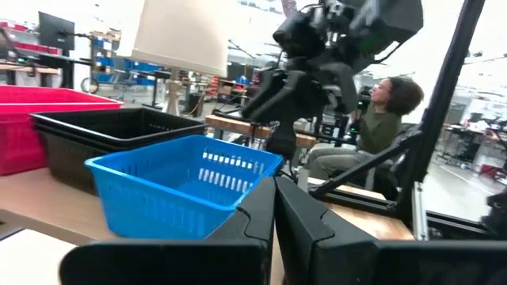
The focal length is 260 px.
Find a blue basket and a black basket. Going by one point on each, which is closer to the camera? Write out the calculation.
Blue basket: pixel (198, 163), depth ~ 32.1 cm
Black basket: pixel (129, 129), depth ~ 35.7 cm
Comparison: 32.1 < 35.7
Closer to the camera: blue basket
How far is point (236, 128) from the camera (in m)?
1.90
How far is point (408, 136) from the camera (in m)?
0.67
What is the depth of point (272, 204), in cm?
7.7
